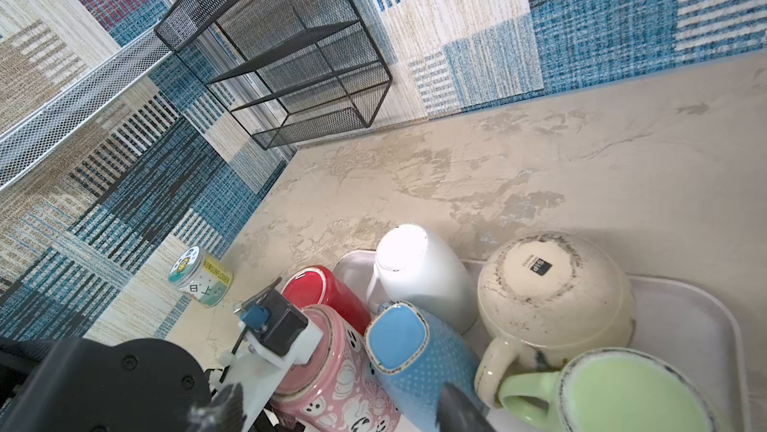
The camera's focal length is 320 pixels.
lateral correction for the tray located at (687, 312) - Right
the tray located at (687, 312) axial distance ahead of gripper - 12.8 cm
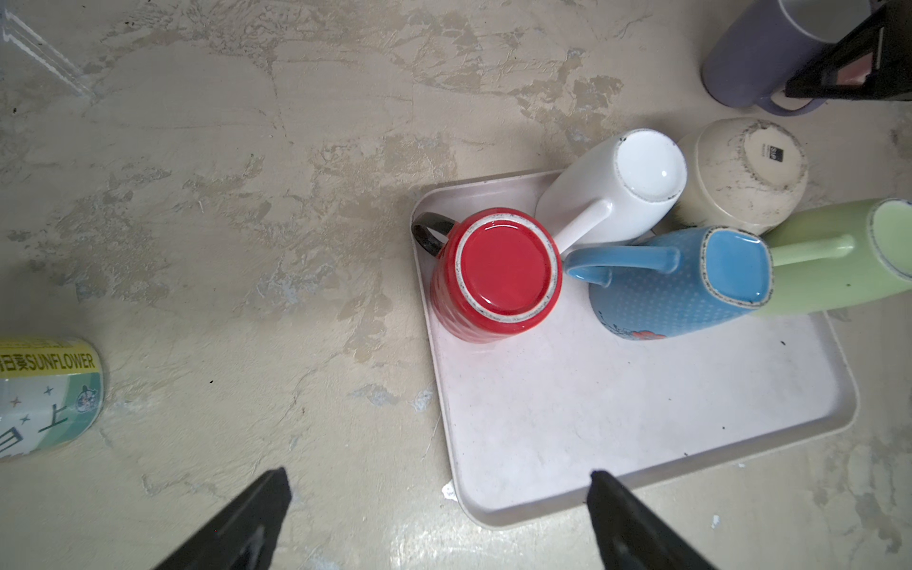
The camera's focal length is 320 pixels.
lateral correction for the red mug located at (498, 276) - Right
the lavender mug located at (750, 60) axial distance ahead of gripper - 30.2 cm
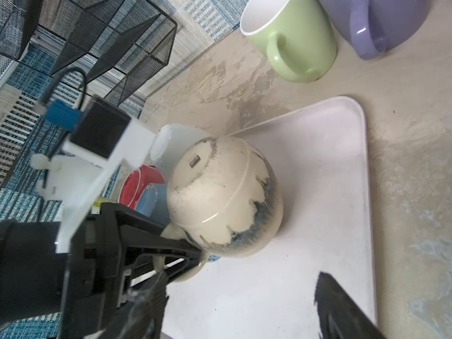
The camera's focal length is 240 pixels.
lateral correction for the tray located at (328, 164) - Right
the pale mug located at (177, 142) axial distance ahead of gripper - 20.8 cm
